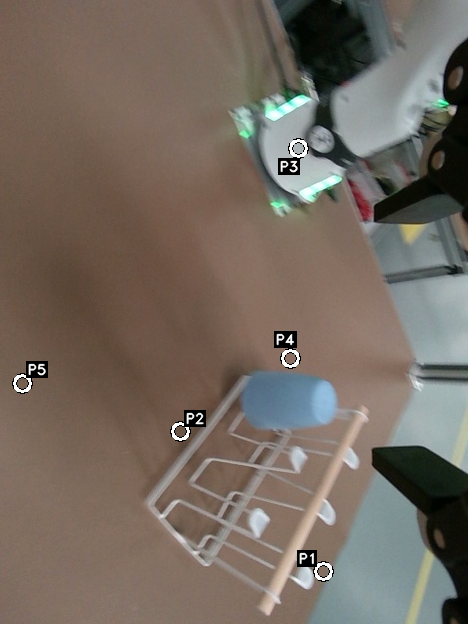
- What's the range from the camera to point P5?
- 37.3 cm.
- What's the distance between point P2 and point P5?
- 20.2 cm.
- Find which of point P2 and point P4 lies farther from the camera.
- Point P4.
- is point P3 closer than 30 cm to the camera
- No.
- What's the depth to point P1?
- 65.7 cm.
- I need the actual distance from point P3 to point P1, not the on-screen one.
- 72.7 cm.
